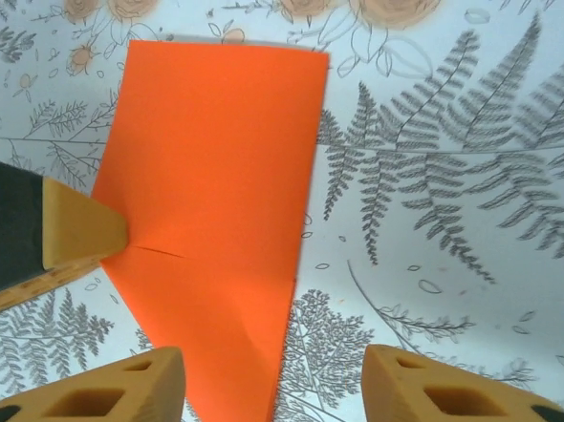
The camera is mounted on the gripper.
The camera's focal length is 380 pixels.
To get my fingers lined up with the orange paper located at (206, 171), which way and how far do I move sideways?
left 1.3 in
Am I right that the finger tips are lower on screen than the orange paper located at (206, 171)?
yes
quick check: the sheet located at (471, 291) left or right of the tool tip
right
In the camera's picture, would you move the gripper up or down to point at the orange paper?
up
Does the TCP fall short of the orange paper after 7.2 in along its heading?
no
